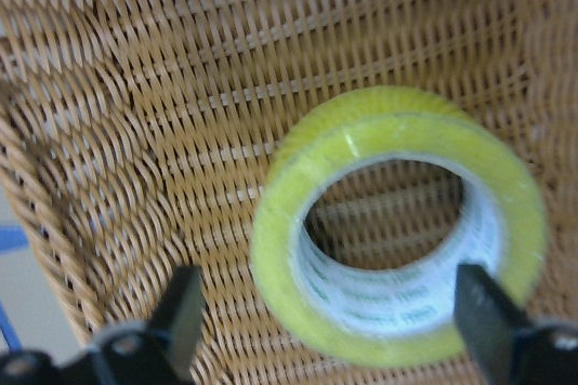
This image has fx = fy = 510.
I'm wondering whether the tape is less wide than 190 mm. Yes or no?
yes

